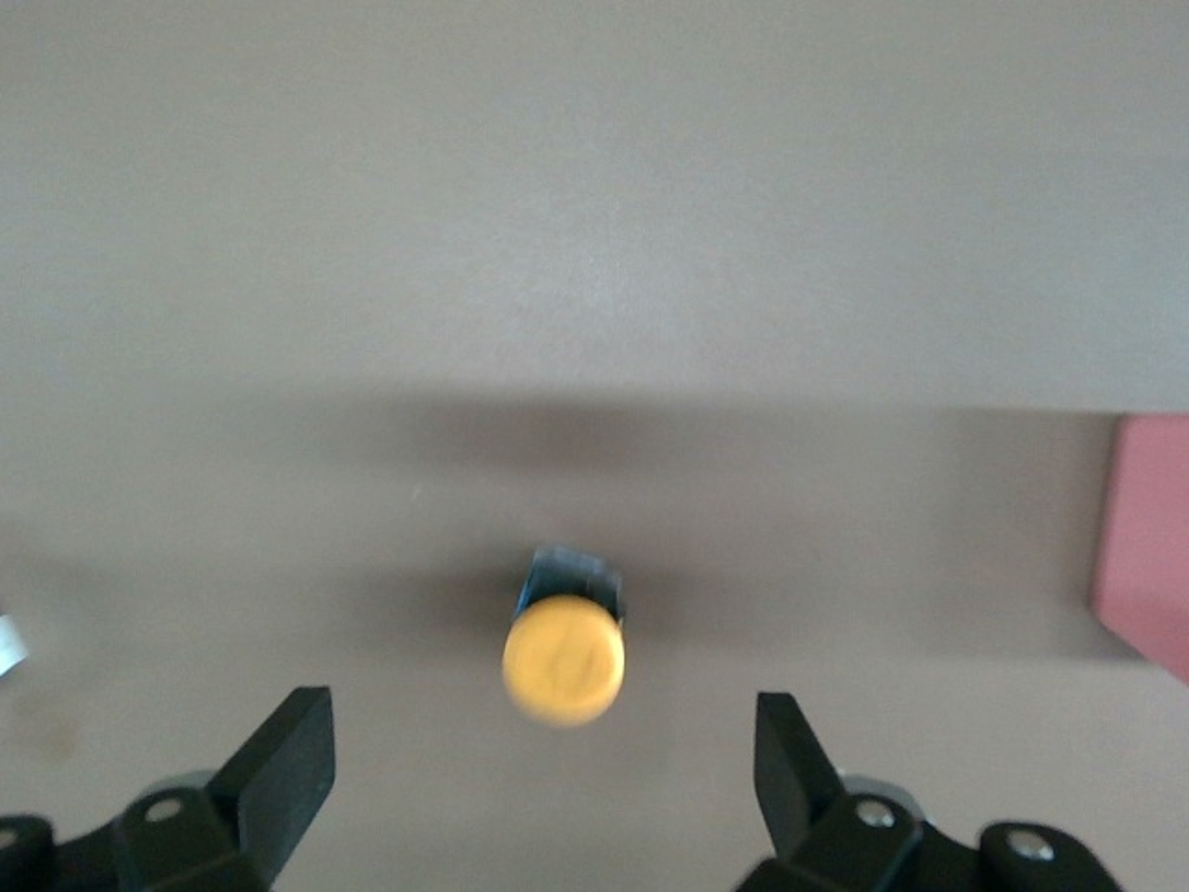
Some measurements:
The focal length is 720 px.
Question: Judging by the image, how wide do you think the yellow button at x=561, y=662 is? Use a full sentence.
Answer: In reality, the yellow button at x=561, y=662 is 3.8 cm wide.

